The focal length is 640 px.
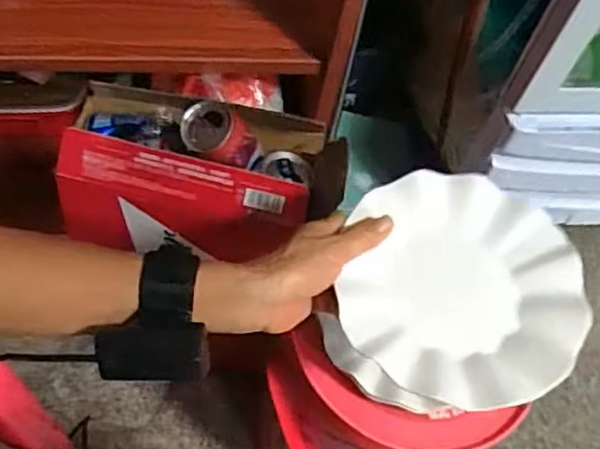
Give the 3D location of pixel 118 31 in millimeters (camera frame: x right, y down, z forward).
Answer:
(-212, -224, 728)

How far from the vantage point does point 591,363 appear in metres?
1.068

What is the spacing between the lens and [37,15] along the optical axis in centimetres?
72.5

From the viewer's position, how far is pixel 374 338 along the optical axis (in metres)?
0.458

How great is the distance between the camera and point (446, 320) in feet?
1.611

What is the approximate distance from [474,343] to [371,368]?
0.466 ft

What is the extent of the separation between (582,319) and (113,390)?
0.673 m

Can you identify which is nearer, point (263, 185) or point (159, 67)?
point (263, 185)

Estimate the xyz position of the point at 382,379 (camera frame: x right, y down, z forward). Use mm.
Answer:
(75, 144, 603)

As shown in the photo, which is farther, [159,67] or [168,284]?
[159,67]

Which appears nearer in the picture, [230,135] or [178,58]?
[230,135]

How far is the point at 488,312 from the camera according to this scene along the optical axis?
49.7 centimetres

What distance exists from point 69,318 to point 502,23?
78.9cm

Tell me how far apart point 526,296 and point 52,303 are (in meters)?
0.349

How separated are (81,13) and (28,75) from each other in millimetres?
227

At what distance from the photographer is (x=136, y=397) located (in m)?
0.927

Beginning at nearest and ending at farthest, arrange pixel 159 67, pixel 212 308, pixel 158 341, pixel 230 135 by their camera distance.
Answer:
pixel 158 341 < pixel 212 308 < pixel 230 135 < pixel 159 67

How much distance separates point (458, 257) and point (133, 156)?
0.318m

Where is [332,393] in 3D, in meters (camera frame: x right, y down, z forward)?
(0.030, 0.164, 0.625)

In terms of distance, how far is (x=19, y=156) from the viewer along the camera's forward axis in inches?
41.01

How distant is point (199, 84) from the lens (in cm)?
74.9

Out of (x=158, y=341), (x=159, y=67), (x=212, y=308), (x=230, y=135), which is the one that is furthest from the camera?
(x=159, y=67)

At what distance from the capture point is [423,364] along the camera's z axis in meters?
0.464
